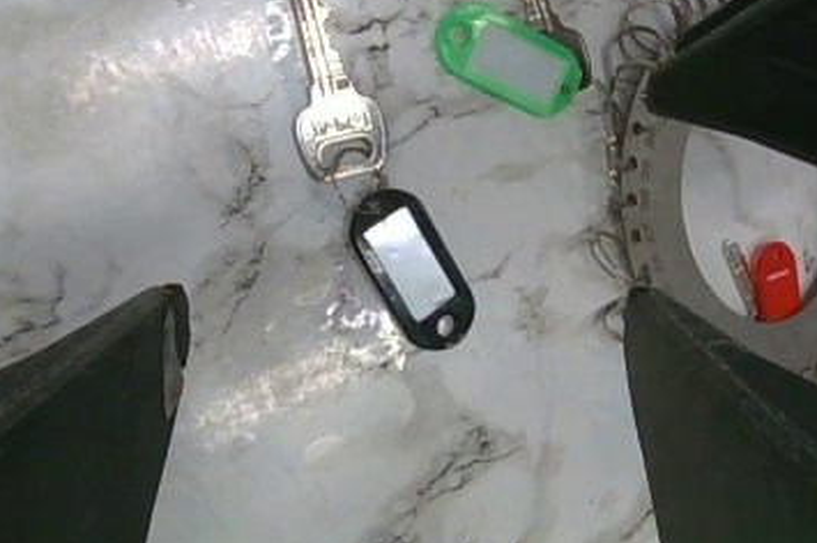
Query: A cursor meant for the stiff silver key @ <339, 127> was placed on the green-tagged key @ <489, 49> by mistake. Which direction, as seen in this photo, corrects it: left or right?
Result: Left.
Query: Seen by the camera, which item is not farther right, the stiff silver key @ <339, 127> or the green-tagged key @ <489, 49>?
Result: The stiff silver key.
Query: If the red-tagged key @ <774, 268> is the target, which direction of camera turn would worsen the aim, right or left?
Result: Left.
